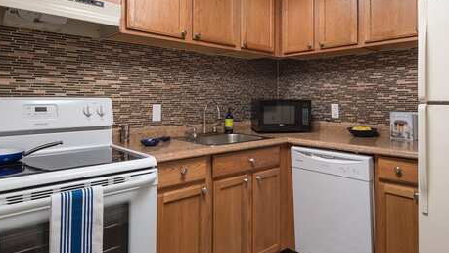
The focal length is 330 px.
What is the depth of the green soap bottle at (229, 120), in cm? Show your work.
Opposite edges: (229, 107), (228, 133)
Real span ≈ 20.9 cm
Span in the image = √((229 - 228)² + (133 - 107)²) = 26 px
Depth = focal length · real span / span in the image = 330 · 20.9 / 26 = 265.3 cm
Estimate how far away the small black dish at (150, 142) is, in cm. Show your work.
Opposite edges: (140, 142), (159, 142)
Real span ≈ 11.1 cm
Span in the image = 159 - 140 = 19 px
Depth = focal length · real span / span in the image = 330 · 11.1 / 19 = 192.8 cm
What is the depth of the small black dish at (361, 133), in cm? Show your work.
Opposite edges: (349, 132), (378, 133)
Real span ≈ 21.2 cm
Span in the image = √((378 - 349)² + (133 - 132)²) = 29 px
Depth = focal length · real span / span in the image = 330 · 21.2 / 29 = 241.2 cm
